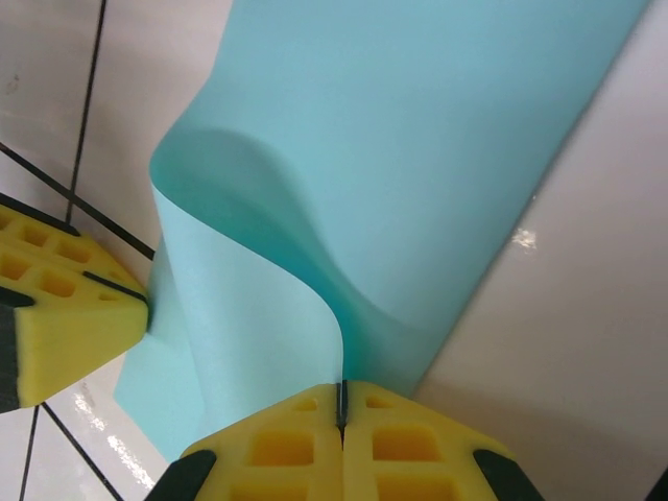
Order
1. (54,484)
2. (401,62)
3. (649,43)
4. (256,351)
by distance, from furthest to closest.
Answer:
(54,484)
(256,351)
(401,62)
(649,43)

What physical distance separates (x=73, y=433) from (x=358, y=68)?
18.9cm

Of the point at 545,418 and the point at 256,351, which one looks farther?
the point at 256,351

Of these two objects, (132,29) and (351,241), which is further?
(132,29)

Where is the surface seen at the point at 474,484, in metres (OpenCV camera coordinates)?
(0.019, 0.031, 0.055)

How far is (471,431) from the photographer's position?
6.8 cm

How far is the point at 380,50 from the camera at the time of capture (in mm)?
92

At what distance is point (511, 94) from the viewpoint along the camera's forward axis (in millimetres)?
78

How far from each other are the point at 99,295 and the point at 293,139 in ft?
0.25

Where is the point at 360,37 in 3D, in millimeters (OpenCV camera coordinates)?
(6, -50, 94)

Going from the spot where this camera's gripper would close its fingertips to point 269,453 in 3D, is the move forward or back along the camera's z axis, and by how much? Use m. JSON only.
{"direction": "back", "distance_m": 0.022}

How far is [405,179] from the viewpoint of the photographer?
0.295 feet

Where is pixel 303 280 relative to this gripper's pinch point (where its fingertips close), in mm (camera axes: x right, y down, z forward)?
(-10, -28, 11)

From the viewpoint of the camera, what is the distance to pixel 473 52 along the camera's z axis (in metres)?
0.08

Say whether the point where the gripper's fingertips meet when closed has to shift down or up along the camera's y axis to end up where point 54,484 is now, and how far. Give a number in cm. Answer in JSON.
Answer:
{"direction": "down", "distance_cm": 7.2}

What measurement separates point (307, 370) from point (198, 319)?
0.04 m

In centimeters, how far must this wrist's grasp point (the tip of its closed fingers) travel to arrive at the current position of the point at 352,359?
1.1

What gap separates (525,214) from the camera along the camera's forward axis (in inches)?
3.09

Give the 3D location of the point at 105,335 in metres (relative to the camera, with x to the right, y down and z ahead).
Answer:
(-0.070, 0.025, 0.126)

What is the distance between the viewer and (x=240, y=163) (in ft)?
0.37

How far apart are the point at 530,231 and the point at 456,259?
0.01 m

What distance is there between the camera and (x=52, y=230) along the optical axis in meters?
0.14

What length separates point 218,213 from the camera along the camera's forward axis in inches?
4.64

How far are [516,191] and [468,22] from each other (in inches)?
1.39

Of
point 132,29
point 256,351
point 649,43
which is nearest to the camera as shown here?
point 649,43

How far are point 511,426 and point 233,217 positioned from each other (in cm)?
8.5

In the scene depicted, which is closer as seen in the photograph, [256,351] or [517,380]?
[517,380]
